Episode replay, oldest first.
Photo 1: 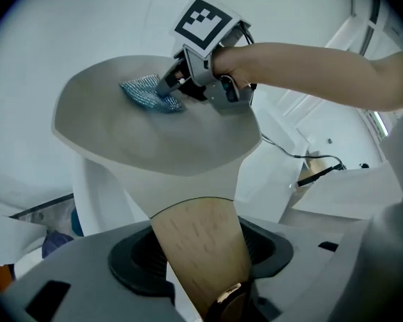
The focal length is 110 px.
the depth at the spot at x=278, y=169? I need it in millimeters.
Approximately 368 mm
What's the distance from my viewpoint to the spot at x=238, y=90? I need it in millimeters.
Approximately 145 mm
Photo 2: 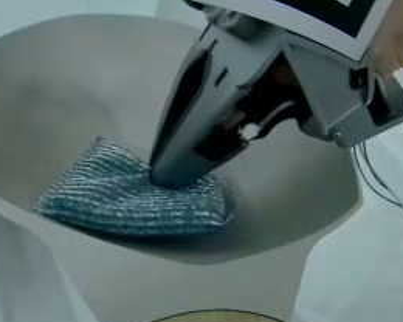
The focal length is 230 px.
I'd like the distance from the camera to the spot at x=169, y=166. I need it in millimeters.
Approximately 156 mm
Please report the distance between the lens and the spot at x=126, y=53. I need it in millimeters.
Approximately 277 mm
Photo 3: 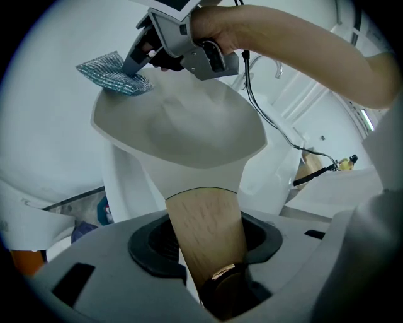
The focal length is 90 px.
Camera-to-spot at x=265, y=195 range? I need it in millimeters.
Approximately 290 mm
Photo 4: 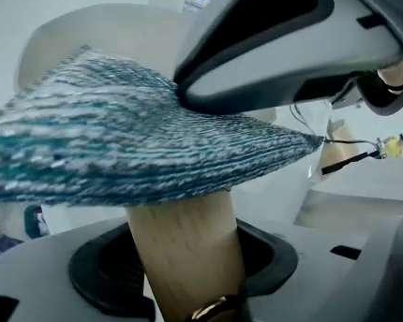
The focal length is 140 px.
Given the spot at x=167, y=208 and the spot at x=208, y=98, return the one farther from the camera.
The spot at x=208, y=98
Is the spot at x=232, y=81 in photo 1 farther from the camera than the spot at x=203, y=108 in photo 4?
Yes
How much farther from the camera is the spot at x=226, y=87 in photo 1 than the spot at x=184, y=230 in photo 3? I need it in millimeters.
70 mm
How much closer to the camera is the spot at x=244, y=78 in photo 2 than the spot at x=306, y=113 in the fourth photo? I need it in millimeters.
370 mm
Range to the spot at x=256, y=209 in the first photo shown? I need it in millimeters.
Approximately 278 mm
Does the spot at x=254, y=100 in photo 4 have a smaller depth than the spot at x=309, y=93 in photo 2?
Yes
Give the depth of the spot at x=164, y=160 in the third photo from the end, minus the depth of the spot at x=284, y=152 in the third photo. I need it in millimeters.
-242 mm
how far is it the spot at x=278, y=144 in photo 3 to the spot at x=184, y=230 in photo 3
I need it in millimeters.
Approximately 549 mm
